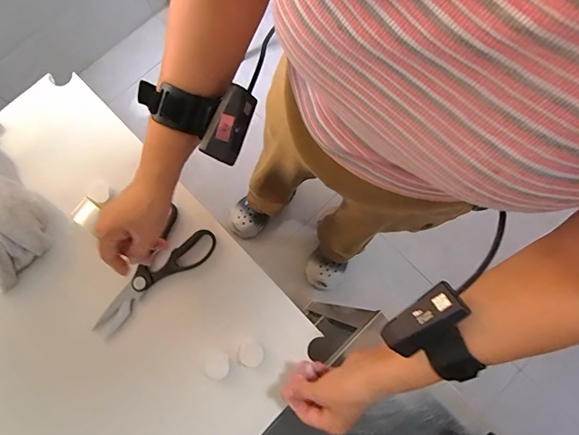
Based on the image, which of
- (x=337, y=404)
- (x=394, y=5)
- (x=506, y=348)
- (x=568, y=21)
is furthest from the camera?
(x=337, y=404)

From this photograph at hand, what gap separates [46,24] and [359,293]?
1.25m

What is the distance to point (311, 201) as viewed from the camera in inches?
51.60

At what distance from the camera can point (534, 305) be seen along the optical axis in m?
0.31

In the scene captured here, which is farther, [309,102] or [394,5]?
[309,102]

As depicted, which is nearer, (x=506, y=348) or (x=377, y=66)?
(x=377, y=66)

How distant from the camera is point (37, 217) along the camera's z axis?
0.47m

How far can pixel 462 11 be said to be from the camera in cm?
18.8

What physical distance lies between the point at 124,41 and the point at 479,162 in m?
1.49

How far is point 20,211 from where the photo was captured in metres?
0.45

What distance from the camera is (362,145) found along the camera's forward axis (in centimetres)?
35.0

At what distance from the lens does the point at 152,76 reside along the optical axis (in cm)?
139.1

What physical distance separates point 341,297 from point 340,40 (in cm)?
102.1

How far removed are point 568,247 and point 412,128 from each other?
17.7 cm

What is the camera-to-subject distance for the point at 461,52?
0.648ft

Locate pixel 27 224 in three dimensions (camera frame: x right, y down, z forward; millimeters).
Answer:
(-325, 8, 453)

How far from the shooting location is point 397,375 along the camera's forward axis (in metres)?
0.37

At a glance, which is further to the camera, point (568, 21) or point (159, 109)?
point (159, 109)

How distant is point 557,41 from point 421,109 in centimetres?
7.2

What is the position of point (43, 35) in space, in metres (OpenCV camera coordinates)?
(-0.762, -0.564, 1.139)

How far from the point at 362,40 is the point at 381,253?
1049 mm

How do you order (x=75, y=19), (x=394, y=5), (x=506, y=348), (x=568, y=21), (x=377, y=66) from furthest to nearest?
(x=75, y=19) → (x=506, y=348) → (x=377, y=66) → (x=394, y=5) → (x=568, y=21)

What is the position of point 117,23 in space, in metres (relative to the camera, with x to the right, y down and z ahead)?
(-0.605, -0.678, 1.306)
